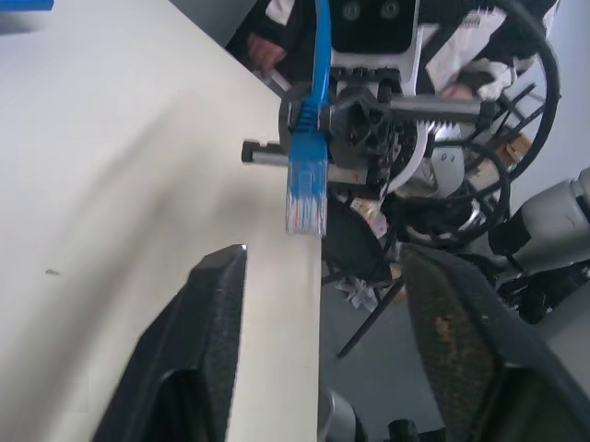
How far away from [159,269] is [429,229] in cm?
25.0

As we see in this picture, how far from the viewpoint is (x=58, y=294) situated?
16.1 centimetres

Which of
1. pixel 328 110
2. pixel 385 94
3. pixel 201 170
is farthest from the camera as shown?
pixel 201 170

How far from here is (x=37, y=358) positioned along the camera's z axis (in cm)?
13.9

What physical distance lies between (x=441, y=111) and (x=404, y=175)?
4.4 centimetres

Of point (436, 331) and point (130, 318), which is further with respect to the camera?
point (130, 318)

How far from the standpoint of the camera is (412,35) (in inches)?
6.64

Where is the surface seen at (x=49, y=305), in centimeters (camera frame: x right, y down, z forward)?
(-10.6, 3.6, 15.5)

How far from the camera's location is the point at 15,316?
14.4 cm

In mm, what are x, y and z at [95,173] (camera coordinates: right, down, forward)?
(-122, -30, 222)

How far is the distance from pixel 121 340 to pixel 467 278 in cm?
15.4

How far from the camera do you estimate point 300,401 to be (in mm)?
217

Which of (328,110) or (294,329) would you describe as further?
(294,329)

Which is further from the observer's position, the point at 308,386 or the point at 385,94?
the point at 308,386

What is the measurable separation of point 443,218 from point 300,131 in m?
0.259

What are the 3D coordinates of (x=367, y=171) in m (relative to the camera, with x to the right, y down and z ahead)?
(0.034, -0.024, 0.170)

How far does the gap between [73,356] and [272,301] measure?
13.3 cm

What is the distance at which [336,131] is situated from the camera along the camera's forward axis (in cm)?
12.3

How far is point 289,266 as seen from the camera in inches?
11.87

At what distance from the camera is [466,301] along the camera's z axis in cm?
6.9

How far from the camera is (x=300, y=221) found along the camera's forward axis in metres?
0.110

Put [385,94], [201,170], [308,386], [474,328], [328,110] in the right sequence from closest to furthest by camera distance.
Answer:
[474,328] < [328,110] < [385,94] < [308,386] < [201,170]

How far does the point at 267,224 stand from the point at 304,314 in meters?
0.088
